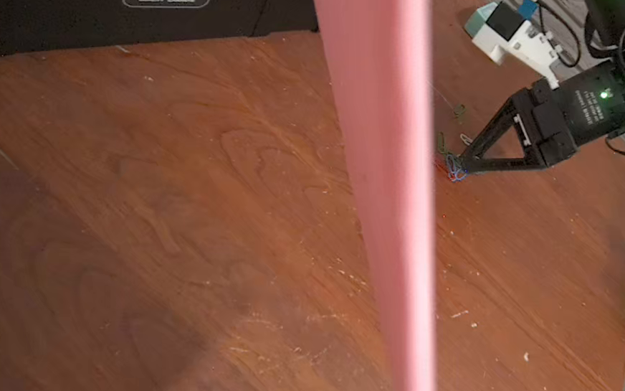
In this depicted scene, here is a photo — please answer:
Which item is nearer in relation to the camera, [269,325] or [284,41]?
[269,325]

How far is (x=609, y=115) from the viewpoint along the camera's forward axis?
36.8 centimetres

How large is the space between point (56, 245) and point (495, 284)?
0.33 m

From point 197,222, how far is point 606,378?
37.9 cm

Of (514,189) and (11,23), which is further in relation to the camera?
(514,189)

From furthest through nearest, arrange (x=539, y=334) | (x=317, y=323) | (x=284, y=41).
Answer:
(x=284, y=41) → (x=539, y=334) → (x=317, y=323)

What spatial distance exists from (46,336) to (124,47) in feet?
0.66

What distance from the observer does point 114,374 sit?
0.993 feet

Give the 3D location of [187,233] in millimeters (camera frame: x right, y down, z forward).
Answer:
(-78, 22, 351)

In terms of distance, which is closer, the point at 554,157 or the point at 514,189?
the point at 554,157

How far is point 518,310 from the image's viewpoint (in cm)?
41.4

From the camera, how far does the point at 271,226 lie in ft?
1.22

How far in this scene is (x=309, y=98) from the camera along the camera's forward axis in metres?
0.44

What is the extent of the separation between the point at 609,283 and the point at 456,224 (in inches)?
7.86

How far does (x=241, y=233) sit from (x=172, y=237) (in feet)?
0.14

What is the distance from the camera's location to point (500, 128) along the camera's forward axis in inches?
17.28

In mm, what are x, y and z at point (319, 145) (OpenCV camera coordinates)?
(9, -40, 422)

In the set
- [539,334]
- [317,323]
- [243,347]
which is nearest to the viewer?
[243,347]

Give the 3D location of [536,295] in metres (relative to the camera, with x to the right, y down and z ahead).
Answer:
(0.212, 0.090, 0.430)

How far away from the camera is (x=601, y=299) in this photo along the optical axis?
0.46 metres

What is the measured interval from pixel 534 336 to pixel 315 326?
0.20 metres

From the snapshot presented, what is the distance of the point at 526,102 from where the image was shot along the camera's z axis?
0.41 m

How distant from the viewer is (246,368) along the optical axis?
1.062 ft
